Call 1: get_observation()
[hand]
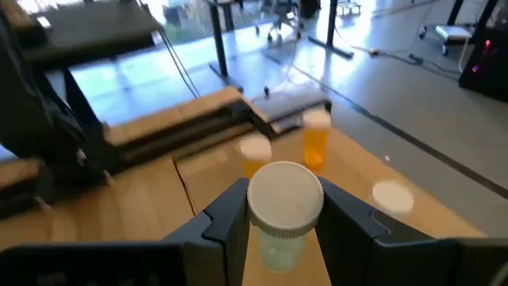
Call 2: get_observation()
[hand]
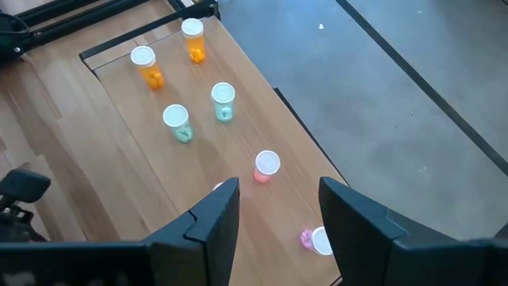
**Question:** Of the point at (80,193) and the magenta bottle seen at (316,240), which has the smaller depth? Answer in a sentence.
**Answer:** The nearer one is the magenta bottle seen at (316,240).

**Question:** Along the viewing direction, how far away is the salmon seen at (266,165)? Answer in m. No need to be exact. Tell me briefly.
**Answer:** Maybe 0.3 meters.

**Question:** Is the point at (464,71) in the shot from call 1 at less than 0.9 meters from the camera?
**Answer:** no

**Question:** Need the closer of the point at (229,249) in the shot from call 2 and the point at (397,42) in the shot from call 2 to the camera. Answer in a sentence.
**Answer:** It looks like the point at (229,249) in the shot from call 2 is nearer.

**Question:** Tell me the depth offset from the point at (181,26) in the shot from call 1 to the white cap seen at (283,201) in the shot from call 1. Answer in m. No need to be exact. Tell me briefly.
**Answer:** Approximately -3.2 meters.

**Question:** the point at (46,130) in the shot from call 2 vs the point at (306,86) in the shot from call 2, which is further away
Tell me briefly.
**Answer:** the point at (306,86) in the shot from call 2

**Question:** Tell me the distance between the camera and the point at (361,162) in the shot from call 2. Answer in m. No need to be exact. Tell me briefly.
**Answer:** Roughly 1.4 meters from the viewpoint.

